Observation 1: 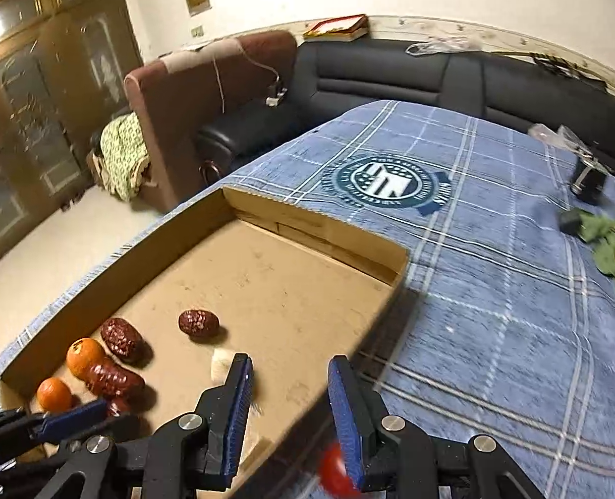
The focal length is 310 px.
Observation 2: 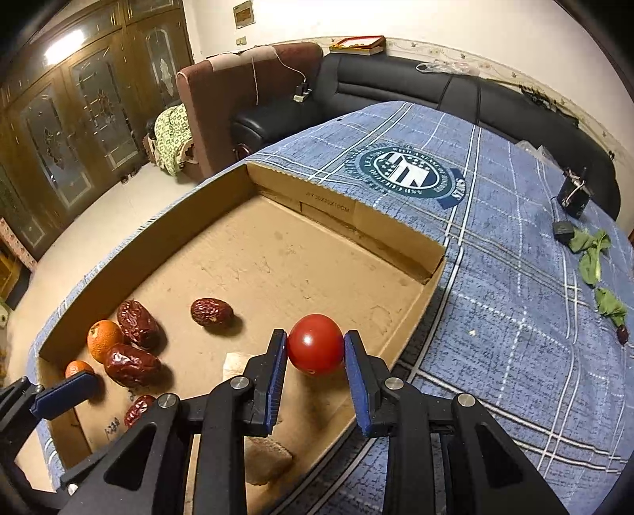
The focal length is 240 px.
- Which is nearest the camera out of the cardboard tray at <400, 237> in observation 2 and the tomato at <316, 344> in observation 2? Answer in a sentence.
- From the camera's viewpoint, the closer of the cardboard tray at <400, 237> in observation 2 and the tomato at <316, 344> in observation 2 is the tomato.
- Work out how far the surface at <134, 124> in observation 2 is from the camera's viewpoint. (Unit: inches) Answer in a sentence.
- From where the picture was taken, the surface at <134, 124> in observation 2 is about 77.3 inches away.
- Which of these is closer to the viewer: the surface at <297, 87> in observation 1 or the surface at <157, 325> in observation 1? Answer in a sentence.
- Of the surface at <157, 325> in observation 1 and the surface at <297, 87> in observation 1, the one nearer the lens is the surface at <157, 325> in observation 1.
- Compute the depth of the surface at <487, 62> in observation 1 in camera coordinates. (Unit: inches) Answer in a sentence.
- The z-distance from the camera to the surface at <487, 62> in observation 1 is 35.8 inches.
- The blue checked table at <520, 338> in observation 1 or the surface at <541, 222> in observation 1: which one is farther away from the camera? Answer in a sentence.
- Between the blue checked table at <520, 338> in observation 1 and the surface at <541, 222> in observation 1, the one lying at greater depth is the surface at <541, 222> in observation 1.
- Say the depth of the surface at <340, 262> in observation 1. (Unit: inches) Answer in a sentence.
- The distance between the lens and the surface at <340, 262> in observation 1 is 10.2 inches.
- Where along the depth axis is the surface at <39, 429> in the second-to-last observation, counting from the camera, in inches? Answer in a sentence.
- The camera sees the surface at <39, 429> in the second-to-last observation at a depth of 4.1 inches.
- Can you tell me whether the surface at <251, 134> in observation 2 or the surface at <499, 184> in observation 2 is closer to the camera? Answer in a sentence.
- Comparing the surface at <251, 134> in observation 2 with the surface at <499, 184> in observation 2, the nearer to the camera is the surface at <499, 184> in observation 2.
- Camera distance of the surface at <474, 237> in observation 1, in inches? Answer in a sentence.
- Along the camera's viewing axis, the surface at <474, 237> in observation 1 is 10.6 inches out.
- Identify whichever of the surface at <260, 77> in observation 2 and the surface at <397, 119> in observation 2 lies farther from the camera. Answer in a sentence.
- Of the two, the surface at <260, 77> in observation 2 and the surface at <397, 119> in observation 2, the farther is the surface at <260, 77> in observation 2.
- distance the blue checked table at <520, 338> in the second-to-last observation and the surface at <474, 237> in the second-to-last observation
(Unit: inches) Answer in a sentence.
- The real-world distance between the blue checked table at <520, 338> in the second-to-last observation and the surface at <474, 237> in the second-to-last observation is approximately 4.5 inches.
